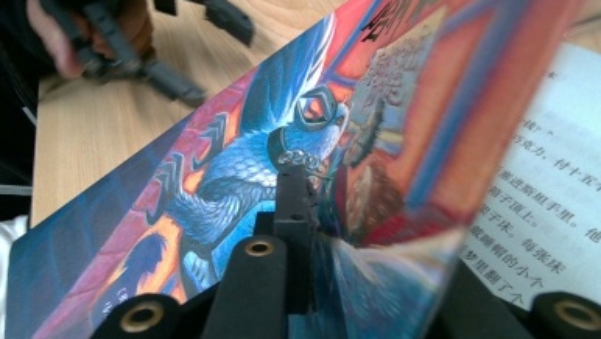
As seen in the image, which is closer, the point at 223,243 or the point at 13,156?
the point at 223,243

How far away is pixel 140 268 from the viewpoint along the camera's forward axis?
13.2 cm

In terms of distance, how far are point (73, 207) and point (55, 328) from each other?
56mm

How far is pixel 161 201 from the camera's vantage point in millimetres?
147

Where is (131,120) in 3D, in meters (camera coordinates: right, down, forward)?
(-0.132, -0.038, 0.261)

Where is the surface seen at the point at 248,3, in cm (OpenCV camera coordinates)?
(-4.6, -14.6, 29.6)

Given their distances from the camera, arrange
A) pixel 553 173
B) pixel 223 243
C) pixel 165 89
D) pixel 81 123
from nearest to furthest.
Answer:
pixel 223 243
pixel 553 173
pixel 165 89
pixel 81 123

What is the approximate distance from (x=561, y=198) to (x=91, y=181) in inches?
10.93

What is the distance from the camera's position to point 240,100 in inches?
6.31

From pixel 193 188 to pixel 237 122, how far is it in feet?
0.118

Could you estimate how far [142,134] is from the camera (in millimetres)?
249

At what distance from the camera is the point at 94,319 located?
0.127m

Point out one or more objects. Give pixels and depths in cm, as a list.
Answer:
- printed page (558, 209): 14.1 cm

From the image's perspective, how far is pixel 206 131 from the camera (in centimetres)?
15.8

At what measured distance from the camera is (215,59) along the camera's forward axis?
0.268 meters

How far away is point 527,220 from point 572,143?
0.143ft

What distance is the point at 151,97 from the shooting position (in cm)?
26.9

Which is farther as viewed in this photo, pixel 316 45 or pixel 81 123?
pixel 81 123
